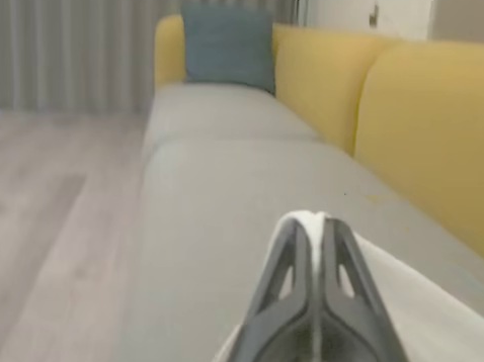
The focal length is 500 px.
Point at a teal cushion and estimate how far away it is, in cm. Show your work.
Position in the image: (228, 30)
Endpoints: (185, 49), (270, 49)
Apparent size = 270 - 185 = 85 px
Physical size: about 42.7 cm
Distance = focal length * physical size / apparent size = 500 * 42.7 / 85 = 251.2 cm
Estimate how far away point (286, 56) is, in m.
2.40
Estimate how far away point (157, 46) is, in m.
2.57
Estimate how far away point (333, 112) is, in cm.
168.0
